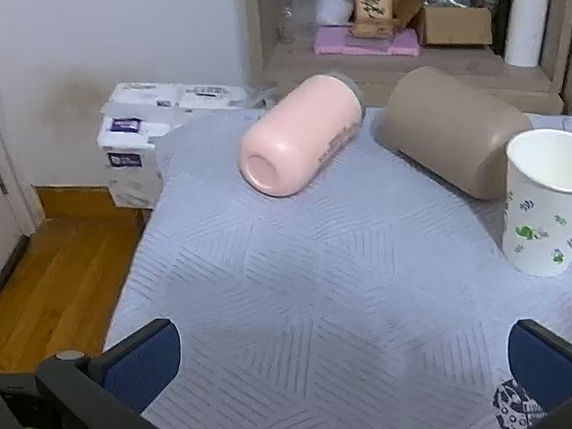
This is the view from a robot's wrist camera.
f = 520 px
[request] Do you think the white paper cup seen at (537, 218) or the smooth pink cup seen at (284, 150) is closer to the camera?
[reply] the white paper cup
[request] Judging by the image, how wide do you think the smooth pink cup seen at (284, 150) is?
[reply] ~5.7 cm
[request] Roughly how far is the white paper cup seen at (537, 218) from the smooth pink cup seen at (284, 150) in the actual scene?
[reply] ~17.8 cm
